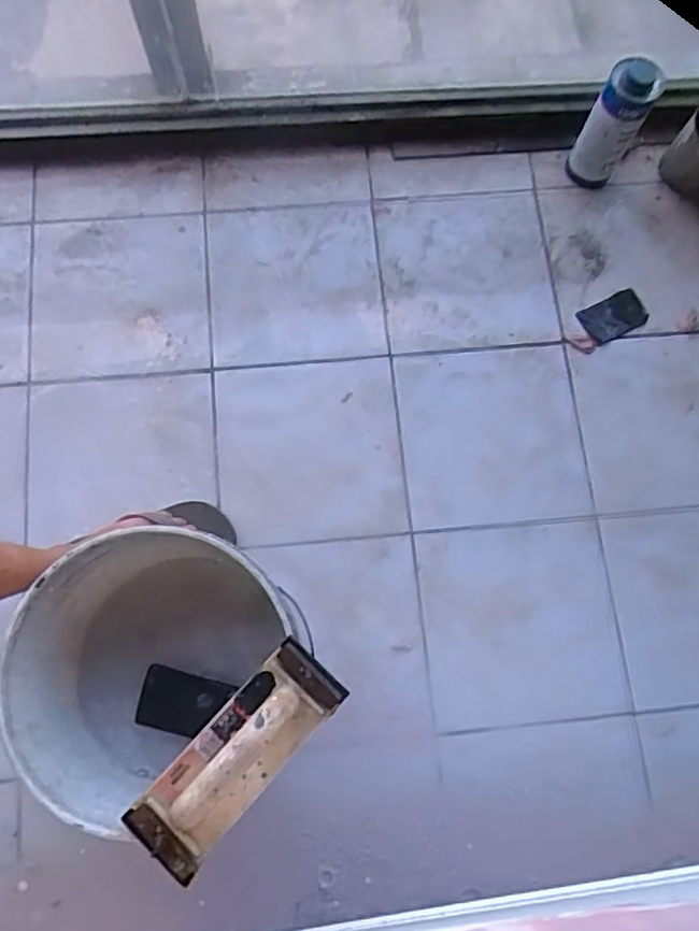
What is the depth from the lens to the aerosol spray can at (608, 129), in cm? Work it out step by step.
Edges: (649, 59), (577, 185)
True span parallel to the image plane ≈ 23.9 cm
Span in the image = √((649 - 577)² + (185 - 59)²) = 145 px
Focal length ≈ 630 px
Distance from the camera = focal length × true span / span in the image = 630 × 23.9 / 145 = 103.8 cm
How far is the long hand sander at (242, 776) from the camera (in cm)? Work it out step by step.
Edges: (322, 667), (150, 856)
True span parallel to the image plane ≈ 24.0 cm
Span in the image = √((322 - 150)² + (856 - 667)²) = 256 px
Distance from the camera = focal length × true span / span in the image = 630 × 24.0 / 256 = 59.1 cm
